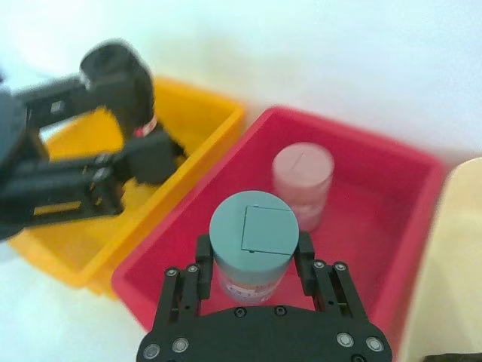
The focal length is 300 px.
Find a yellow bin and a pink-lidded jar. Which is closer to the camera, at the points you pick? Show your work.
Yellow bin: at (80, 253), depth ≈ 31.4 cm
Pink-lidded jar: at (303, 166), depth ≈ 25.2 cm
Depths: 25.2 < 31.4
Answer: pink-lidded jar
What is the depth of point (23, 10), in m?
0.459
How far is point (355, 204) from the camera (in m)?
0.316
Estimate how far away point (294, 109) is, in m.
0.325
